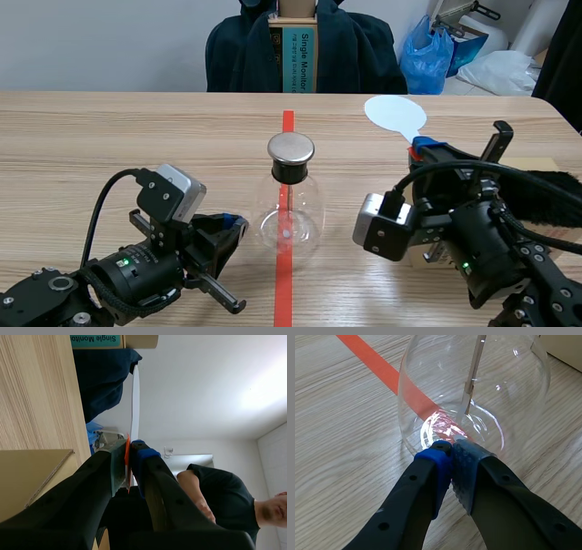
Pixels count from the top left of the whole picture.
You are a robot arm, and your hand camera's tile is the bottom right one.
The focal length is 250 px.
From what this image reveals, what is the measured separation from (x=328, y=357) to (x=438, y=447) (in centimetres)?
20.0

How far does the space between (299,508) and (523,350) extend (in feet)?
0.549

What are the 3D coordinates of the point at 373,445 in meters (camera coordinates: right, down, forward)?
(-0.051, 0.002, 0.194)

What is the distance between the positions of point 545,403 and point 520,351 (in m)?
0.123

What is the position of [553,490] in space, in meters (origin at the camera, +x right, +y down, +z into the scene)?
(0.083, 0.034, 0.180)

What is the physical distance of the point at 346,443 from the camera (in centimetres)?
19.4

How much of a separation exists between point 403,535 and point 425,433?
9.2 centimetres

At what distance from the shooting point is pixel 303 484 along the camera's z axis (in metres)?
0.173

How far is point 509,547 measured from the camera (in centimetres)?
8.4

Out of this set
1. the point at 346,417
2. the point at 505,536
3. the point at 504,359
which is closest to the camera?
the point at 505,536

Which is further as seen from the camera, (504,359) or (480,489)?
(504,359)

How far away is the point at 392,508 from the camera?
0.075 metres

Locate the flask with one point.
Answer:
[475, 392]

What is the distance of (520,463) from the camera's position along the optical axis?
0.629ft

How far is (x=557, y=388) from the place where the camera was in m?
0.244

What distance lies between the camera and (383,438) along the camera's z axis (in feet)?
0.653

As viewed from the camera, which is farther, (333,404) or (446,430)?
(333,404)

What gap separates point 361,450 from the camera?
19.1cm
